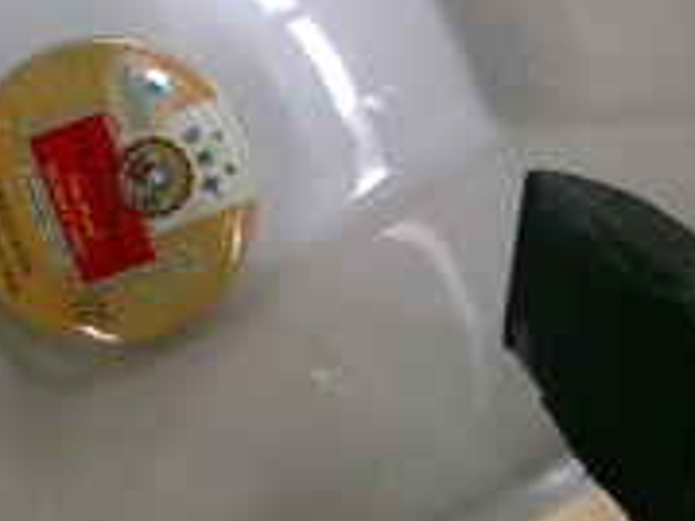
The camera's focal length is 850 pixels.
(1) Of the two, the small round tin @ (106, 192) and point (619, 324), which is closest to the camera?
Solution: Point (619, 324).
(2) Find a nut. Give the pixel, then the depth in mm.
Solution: Nut not visible.
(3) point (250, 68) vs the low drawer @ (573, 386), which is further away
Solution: Not in frame.
